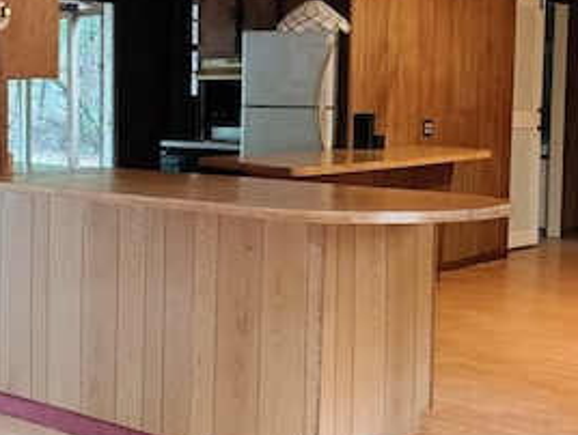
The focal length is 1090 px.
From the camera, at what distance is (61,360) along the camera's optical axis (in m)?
4.53

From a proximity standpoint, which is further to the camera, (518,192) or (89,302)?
(518,192)

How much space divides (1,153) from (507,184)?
15.6 ft

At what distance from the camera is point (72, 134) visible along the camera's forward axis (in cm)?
853

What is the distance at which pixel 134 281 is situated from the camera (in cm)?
426

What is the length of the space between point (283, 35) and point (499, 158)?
7.23 ft

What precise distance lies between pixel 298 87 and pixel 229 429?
341cm

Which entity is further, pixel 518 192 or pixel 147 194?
pixel 518 192

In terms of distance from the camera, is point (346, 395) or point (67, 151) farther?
point (67, 151)

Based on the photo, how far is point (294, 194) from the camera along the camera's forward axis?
396 cm

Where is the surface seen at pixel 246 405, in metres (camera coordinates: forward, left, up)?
(3.98, 0.16, -0.68)

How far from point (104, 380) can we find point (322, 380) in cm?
104

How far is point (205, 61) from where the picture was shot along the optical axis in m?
8.16

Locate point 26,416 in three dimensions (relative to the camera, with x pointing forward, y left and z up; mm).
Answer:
(4702, 1139, -866)

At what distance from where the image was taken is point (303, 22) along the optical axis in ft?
22.5

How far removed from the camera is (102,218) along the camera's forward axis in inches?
171

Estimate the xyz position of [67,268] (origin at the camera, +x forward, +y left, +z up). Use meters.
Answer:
(4.48, 0.92, -0.21)

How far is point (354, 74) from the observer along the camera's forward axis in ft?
22.7

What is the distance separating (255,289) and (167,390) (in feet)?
1.94

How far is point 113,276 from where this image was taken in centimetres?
434

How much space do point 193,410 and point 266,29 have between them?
13.6ft
